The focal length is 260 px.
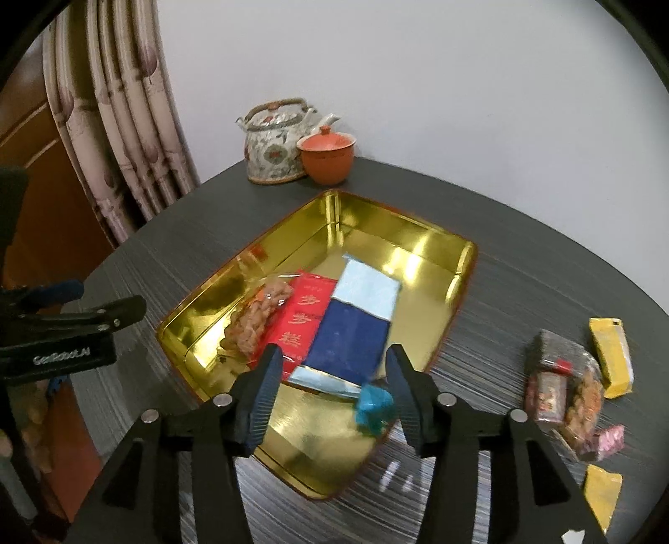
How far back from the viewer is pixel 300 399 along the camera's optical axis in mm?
177

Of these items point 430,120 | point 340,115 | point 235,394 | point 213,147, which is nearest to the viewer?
point 235,394

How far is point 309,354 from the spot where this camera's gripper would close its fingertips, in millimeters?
47

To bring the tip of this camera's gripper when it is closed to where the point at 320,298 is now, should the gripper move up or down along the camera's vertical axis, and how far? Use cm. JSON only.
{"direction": "up", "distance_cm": 2.2}

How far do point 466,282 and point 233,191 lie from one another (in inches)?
14.91

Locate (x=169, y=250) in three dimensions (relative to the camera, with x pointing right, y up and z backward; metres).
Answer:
(-0.228, 0.043, -0.307)

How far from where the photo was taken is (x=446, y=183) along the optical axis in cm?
37.8

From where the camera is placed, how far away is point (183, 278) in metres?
0.268

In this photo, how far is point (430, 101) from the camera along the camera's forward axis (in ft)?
1.001

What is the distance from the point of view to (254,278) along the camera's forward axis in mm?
241

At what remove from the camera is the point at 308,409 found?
171 mm

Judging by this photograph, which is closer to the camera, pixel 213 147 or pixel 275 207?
pixel 275 207

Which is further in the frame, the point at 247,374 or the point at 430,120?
the point at 430,120

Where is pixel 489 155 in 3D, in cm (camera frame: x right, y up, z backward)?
(23.6, 19.0, -30.6)

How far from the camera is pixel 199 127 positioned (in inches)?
25.85

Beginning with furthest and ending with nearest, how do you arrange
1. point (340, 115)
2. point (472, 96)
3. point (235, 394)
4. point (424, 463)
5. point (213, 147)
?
point (213, 147) > point (340, 115) > point (472, 96) > point (424, 463) > point (235, 394)

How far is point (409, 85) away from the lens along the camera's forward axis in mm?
303

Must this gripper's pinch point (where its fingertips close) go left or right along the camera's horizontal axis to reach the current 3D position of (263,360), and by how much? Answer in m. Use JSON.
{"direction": "left", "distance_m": 0.030}

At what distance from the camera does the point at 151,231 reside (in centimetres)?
34.7

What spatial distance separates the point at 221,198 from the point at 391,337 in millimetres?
348

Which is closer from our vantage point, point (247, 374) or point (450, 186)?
point (247, 374)

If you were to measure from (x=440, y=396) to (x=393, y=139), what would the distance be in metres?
0.426

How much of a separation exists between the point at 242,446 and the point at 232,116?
73.3cm

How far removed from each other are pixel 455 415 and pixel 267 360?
74 mm

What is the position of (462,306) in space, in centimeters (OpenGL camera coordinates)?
(12.1, -2.3, -22.2)

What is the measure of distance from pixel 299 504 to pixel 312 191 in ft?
1.233

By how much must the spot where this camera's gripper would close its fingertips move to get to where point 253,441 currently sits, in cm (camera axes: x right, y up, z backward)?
(-2.6, -1.3, 6.2)
